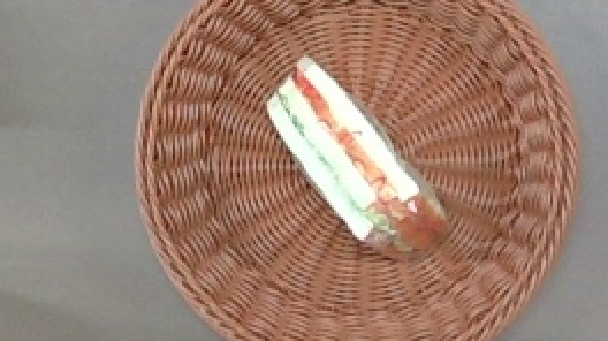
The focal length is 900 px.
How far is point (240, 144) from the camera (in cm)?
63.3
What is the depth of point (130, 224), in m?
0.652
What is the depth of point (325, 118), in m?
0.570
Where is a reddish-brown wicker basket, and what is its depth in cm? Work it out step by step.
Location: (418, 35)
Endpoints: (137, 157), (576, 157)
Apparent size = 576 - 137 = 439 px
True size ≈ 29.1 cm
Depth = focal length × true size / apparent size = 900 × 29.1 / 439 = 59.7 cm
